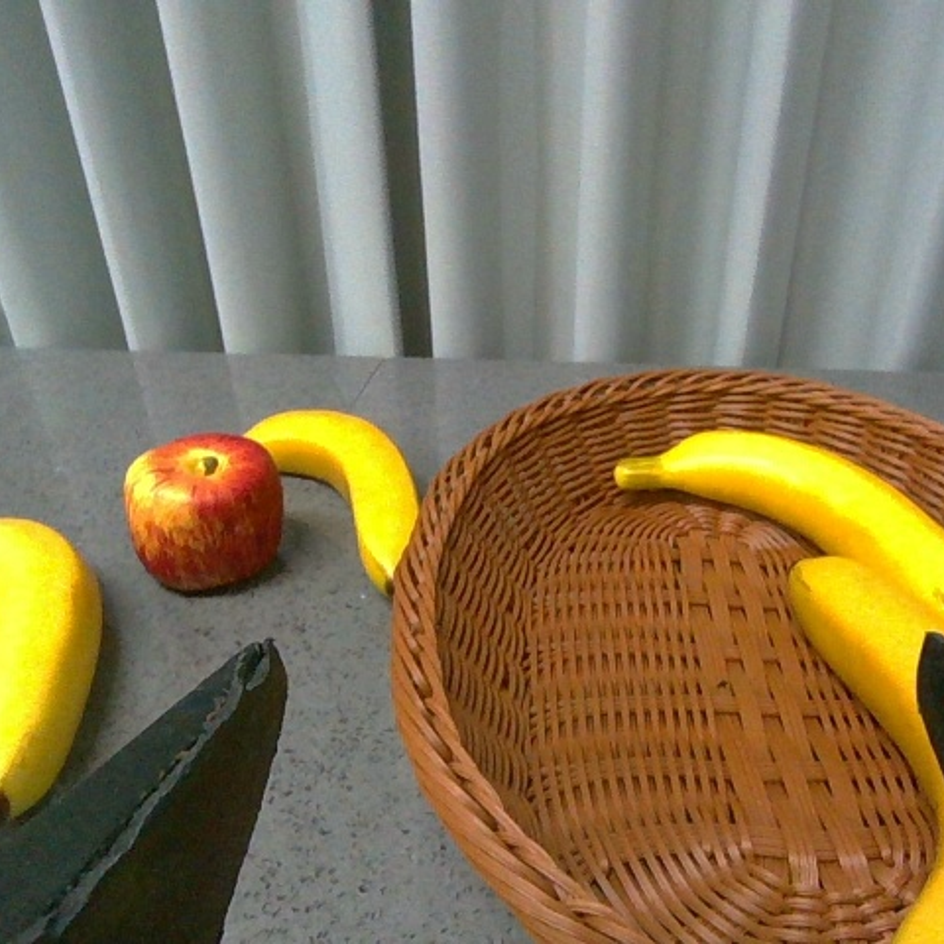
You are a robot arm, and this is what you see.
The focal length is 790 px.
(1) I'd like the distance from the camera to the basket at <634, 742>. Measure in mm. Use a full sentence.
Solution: In this image, the depth of the basket at <634, 742> is roughly 79 mm.
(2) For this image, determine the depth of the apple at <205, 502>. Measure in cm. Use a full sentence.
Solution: The apple at <205, 502> appears at a camera distance of 34.1 cm.
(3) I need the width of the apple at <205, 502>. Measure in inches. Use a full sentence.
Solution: The estimated width of the apple at <205, 502> is 2.7 in.
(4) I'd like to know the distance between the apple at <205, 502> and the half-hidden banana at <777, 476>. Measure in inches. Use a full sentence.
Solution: The distance of the apple at <205, 502> from the half-hidden banana at <777, 476> is about 10.4 in.
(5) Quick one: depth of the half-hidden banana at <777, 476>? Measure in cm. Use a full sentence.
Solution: The half-hidden banana at <777, 476> sits 37.5 cm from the camera.
